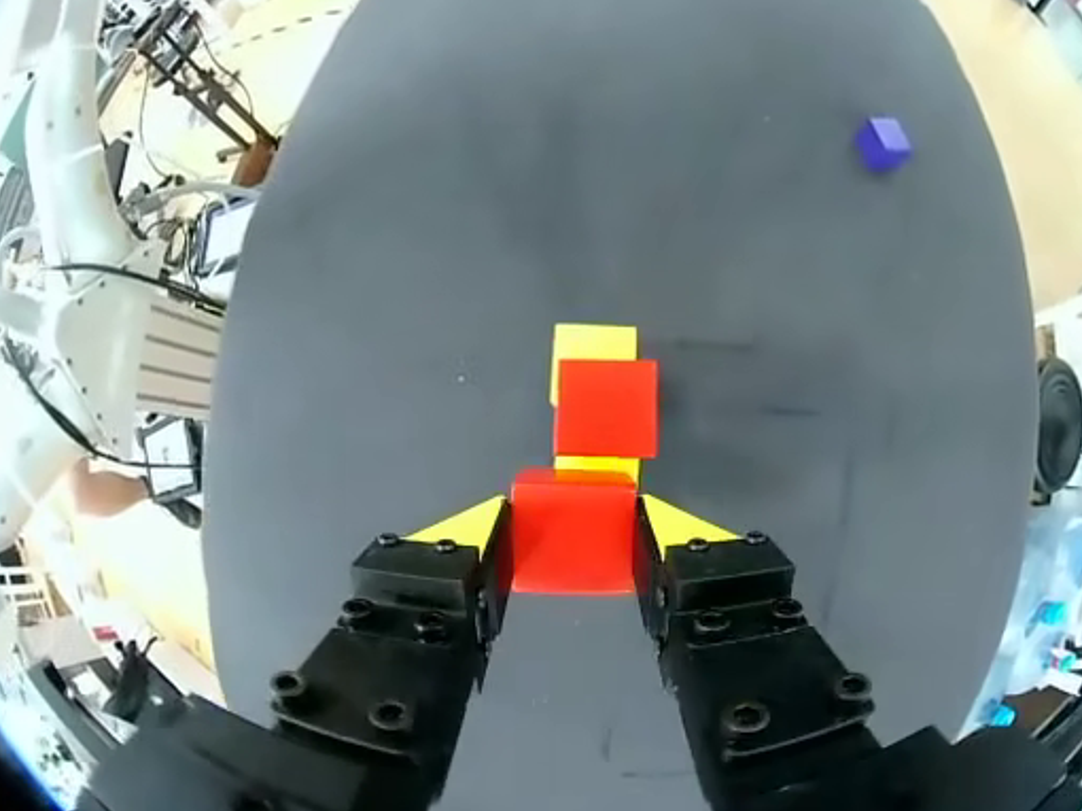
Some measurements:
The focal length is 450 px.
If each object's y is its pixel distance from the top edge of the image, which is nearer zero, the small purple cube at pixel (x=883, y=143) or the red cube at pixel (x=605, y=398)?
the small purple cube
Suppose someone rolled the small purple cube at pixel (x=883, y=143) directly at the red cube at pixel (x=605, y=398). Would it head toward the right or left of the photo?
left
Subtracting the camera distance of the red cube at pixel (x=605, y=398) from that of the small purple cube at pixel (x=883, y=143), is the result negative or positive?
positive
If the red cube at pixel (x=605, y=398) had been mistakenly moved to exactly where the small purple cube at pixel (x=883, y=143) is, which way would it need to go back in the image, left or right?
left
